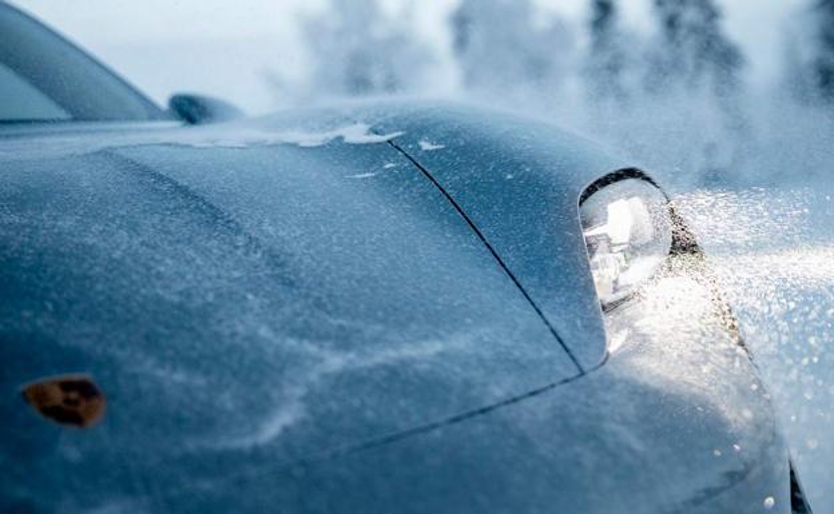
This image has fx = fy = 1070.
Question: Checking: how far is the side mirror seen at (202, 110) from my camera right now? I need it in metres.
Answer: Around 2.756 metres.

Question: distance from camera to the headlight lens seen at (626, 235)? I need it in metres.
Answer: I'd say 1.703 metres.

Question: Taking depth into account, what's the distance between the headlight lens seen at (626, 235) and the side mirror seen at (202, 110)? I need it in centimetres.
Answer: They're about 142.1 centimetres apart.

